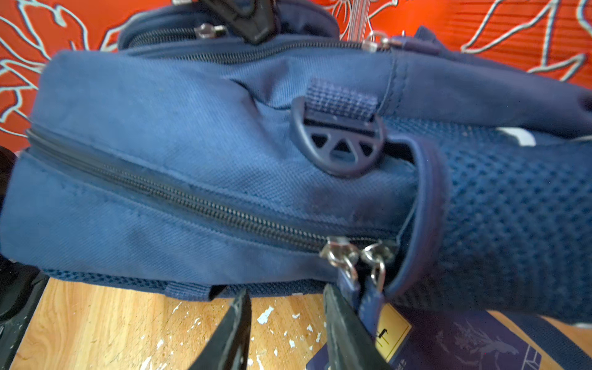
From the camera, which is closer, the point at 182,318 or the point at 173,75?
the point at 173,75

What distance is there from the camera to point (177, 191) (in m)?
0.090

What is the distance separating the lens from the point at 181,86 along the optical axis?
0.316 feet

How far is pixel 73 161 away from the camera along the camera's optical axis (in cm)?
10.0

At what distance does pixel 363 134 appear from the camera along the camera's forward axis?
8.7cm

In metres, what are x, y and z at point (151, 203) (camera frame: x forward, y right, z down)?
(0.094, -0.063, 0.011)

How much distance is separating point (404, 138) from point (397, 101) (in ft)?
0.084

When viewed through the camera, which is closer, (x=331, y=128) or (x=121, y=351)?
(x=331, y=128)

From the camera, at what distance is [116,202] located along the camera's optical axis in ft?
0.323

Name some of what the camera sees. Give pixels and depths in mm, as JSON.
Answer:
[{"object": "dark blue booklet", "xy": [464, 346], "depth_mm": 196}]

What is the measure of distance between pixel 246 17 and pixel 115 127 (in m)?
0.086

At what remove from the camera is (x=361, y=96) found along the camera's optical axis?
0.086 m

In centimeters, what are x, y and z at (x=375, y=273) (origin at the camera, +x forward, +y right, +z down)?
(8.4, 3.5, 3.6)

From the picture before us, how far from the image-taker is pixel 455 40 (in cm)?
44.0

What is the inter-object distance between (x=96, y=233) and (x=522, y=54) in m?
0.606

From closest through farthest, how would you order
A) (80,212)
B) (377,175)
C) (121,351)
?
(377,175)
(80,212)
(121,351)

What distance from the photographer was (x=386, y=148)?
86mm

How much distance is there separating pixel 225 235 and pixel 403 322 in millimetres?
218
